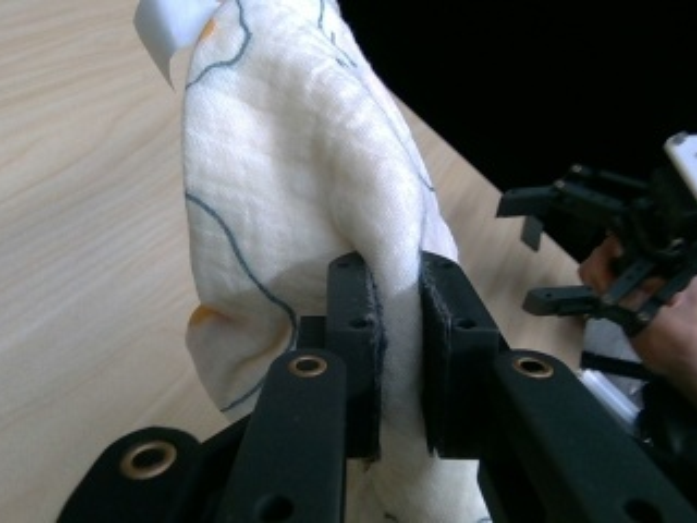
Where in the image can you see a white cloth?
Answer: (x=290, y=173)
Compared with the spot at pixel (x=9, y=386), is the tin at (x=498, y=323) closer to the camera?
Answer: Not in this picture.
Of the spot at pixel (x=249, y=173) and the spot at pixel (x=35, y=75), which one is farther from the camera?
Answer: spot at pixel (x=35, y=75)
